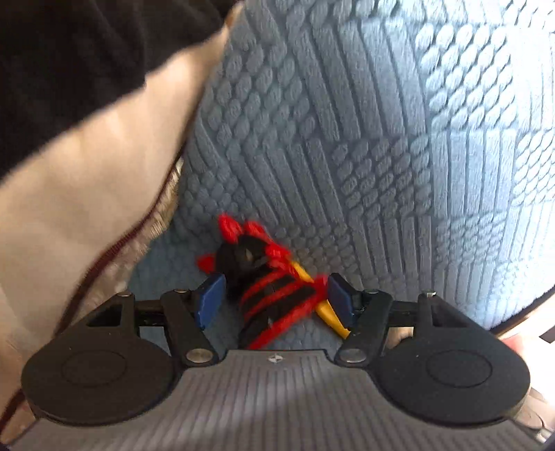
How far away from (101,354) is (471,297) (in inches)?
9.71

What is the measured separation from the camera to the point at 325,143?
0.384 ft

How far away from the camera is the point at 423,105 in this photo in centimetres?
9.6

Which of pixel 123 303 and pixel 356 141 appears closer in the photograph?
pixel 123 303

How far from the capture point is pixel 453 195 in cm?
11.9

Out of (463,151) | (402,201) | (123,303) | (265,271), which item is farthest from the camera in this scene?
(265,271)

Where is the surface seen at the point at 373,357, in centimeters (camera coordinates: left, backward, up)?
(-2.6, -6.0, -3.8)

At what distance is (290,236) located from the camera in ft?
0.53

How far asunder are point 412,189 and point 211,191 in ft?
0.36

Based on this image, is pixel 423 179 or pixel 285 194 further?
pixel 285 194

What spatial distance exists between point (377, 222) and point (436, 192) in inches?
1.51

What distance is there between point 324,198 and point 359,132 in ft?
0.13

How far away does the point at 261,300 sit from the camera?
0.466ft

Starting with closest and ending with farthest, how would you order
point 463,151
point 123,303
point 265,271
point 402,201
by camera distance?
point 123,303 → point 463,151 → point 402,201 → point 265,271

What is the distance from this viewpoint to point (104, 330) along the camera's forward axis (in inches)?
2.40

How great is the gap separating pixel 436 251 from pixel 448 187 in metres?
0.05

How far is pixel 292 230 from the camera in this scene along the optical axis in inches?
6.18

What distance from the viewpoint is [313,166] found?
126 mm

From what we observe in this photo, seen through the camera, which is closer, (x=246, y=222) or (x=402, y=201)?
(x=402, y=201)

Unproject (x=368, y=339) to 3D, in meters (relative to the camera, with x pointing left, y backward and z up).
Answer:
(-0.026, -0.068, -0.036)

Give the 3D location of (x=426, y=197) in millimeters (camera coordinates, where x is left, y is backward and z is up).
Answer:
(-79, -124, 11)

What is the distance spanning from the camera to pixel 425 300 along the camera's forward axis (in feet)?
0.29

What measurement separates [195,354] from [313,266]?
123 mm
